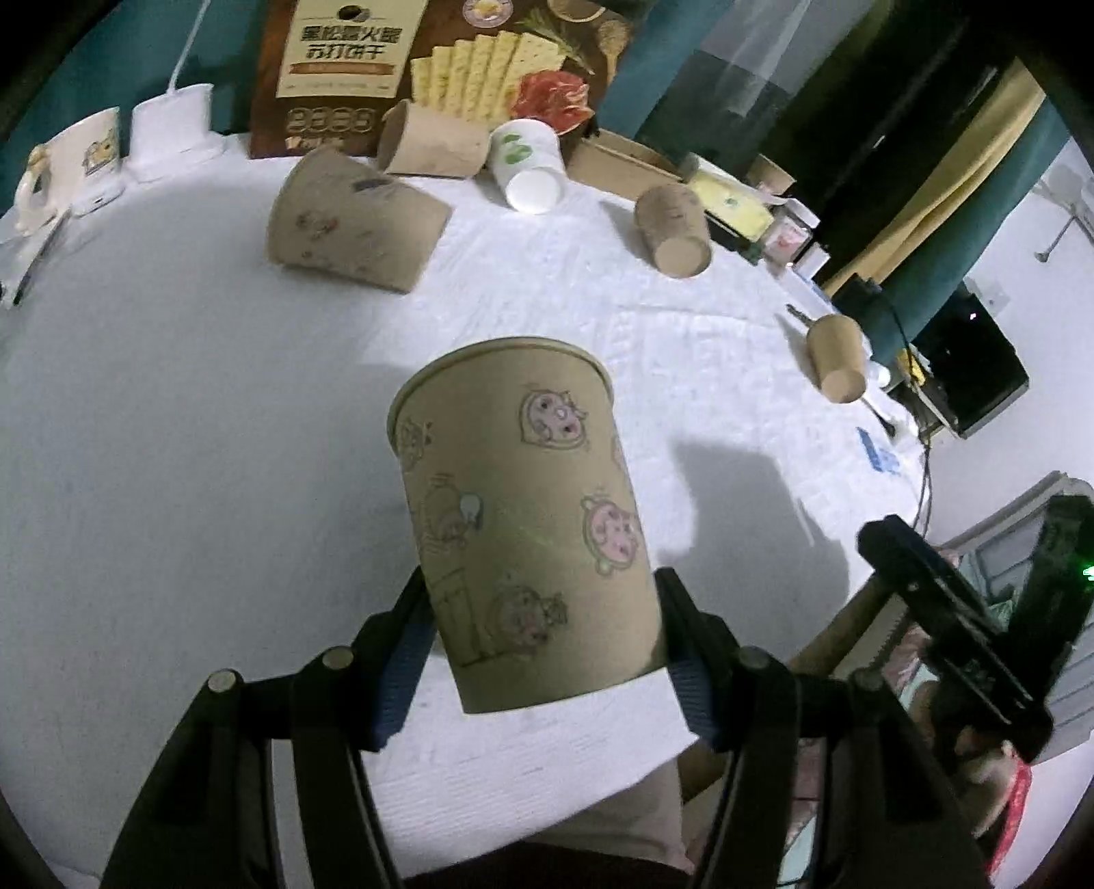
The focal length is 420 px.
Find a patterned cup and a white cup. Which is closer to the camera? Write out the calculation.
Patterned cup: pixel (503, 436), depth ≈ 9.3 cm
White cup: pixel (526, 155), depth ≈ 27.7 cm
Compare the depths: 9.3 < 27.7
Closer: patterned cup
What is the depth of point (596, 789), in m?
0.127
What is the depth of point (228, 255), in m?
0.179
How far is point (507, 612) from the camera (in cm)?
8.3
